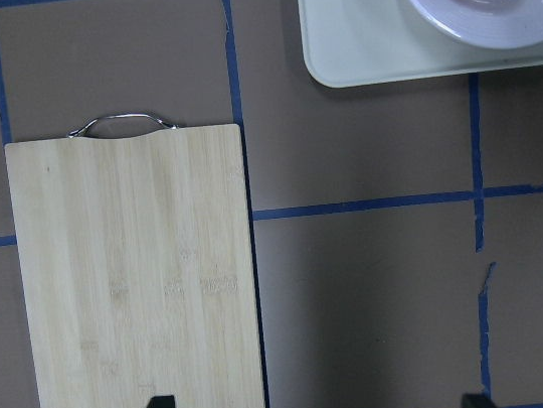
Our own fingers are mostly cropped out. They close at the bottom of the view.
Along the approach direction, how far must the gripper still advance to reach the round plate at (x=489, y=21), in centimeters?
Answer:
Projected onto the approach axis, the distance from the fingertips to the round plate at (x=489, y=21) comes to 33.0 centimeters.
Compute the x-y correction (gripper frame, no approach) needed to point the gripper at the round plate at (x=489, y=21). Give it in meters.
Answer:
Aligning the claw with the round plate at (x=489, y=21) in the end effector's frame takes 0.193 meters right and 0.237 meters up.
